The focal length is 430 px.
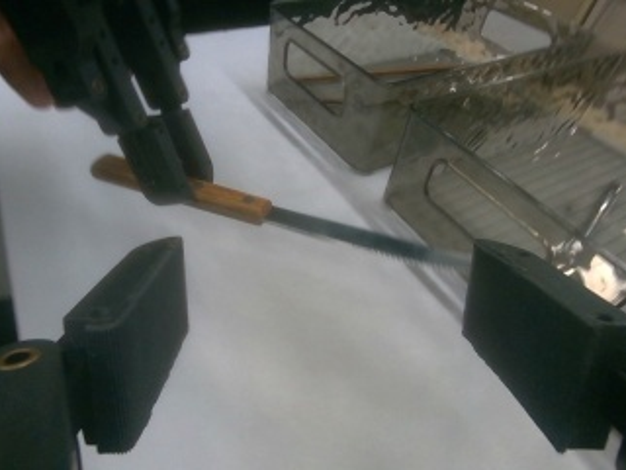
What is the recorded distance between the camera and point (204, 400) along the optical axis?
19.9 centimetres

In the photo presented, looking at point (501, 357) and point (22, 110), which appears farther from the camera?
point (22, 110)

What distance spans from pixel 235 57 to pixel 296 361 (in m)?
0.344

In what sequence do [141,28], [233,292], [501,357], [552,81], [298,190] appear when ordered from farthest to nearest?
[552,81], [298,190], [233,292], [141,28], [501,357]

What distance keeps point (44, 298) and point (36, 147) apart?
14.1cm

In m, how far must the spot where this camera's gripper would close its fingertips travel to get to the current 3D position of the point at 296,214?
0.098

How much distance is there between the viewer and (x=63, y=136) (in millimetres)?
316

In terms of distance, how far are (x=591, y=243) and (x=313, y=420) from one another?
0.493ft

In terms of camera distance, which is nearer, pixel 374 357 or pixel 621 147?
pixel 374 357

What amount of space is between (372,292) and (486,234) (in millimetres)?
72

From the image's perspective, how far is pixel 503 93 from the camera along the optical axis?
1.051 ft

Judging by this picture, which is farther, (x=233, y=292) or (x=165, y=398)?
(x=233, y=292)

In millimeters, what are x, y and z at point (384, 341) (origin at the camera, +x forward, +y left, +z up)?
(236, -39, -59)

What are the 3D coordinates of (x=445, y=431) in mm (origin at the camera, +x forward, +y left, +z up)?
(207, -63, -94)

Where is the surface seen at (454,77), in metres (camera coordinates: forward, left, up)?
(0.308, -0.100, 0.112)

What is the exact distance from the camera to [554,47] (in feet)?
1.201

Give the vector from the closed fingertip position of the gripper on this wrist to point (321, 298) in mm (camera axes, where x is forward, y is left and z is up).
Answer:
(137, -3, -31)

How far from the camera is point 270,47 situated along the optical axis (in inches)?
14.63

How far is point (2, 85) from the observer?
1.147 feet

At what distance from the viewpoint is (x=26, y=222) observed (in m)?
0.255

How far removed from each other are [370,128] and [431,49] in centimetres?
27.5

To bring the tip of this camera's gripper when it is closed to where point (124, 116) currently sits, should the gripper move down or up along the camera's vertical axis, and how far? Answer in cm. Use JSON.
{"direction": "up", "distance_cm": 5.5}

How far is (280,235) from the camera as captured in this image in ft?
0.915

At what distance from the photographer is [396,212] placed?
306mm

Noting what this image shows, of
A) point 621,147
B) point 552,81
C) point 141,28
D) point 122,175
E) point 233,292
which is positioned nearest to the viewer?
point 141,28

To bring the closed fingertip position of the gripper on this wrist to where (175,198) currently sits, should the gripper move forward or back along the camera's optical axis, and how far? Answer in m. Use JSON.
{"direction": "forward", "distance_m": 0.089}

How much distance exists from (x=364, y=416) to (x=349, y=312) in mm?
59
